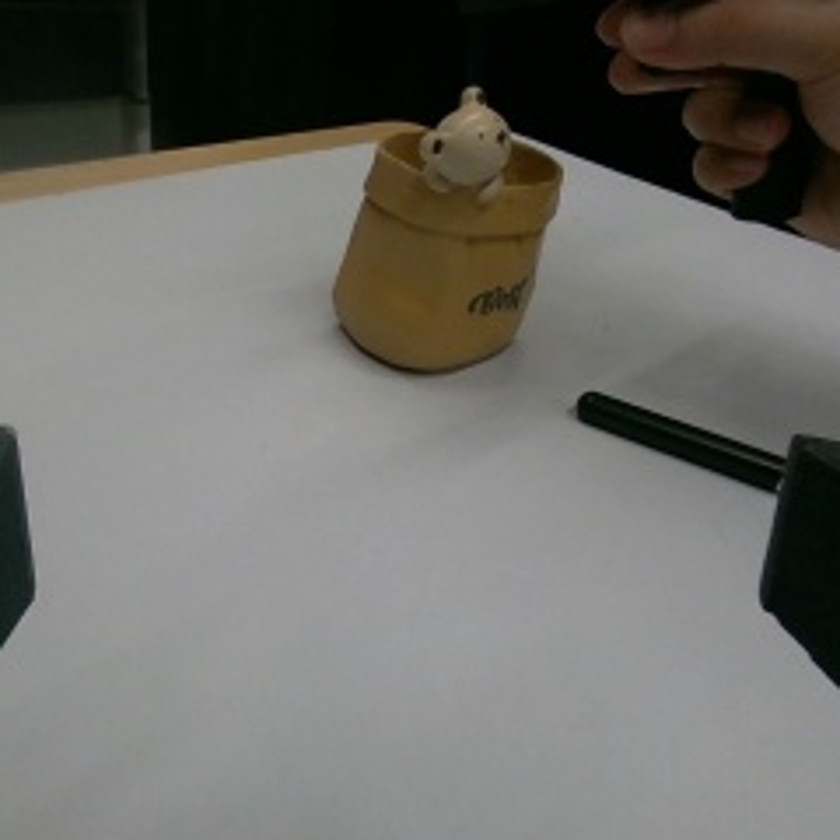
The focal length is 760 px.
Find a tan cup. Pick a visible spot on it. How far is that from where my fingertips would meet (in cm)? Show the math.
Where the fingertips would meet: pixel (384, 472), depth ≈ 11.4 cm
Tan cup: pixel (435, 285), depth ≈ 28.5 cm
Ahead = object depth − fingertip depth = 28.5 − 11.4 = 17.1 cm
Right of the fingertips ≈ 3.4 cm
Down from the fingertips ≈ -5.9 cm
Straight-line distance = √(ahead² + right² + down²) = √(17.1² + 3.4² + (-5.9)²) = 18.4 cm
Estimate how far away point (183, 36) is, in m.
1.725
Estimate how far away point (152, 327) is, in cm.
31.7
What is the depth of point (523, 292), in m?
0.308
